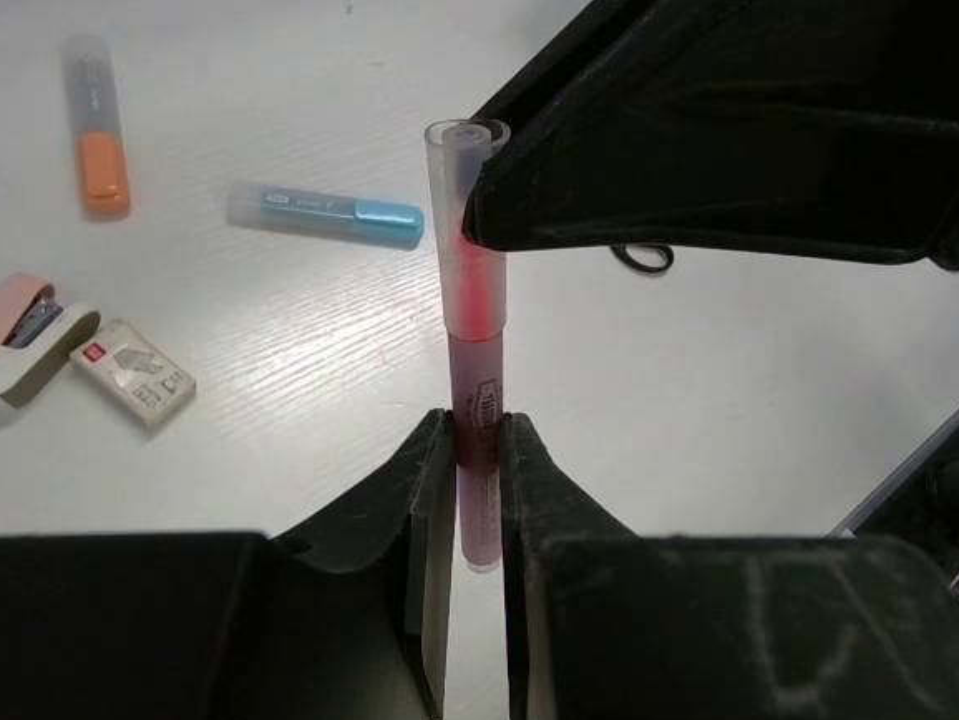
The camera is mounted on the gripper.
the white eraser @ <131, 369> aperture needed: 3.0 cm
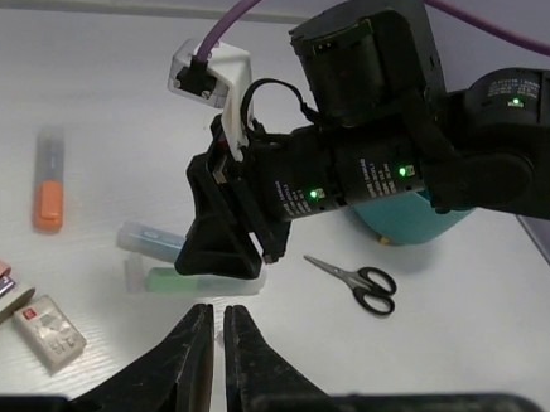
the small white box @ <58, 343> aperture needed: 3.1 cm
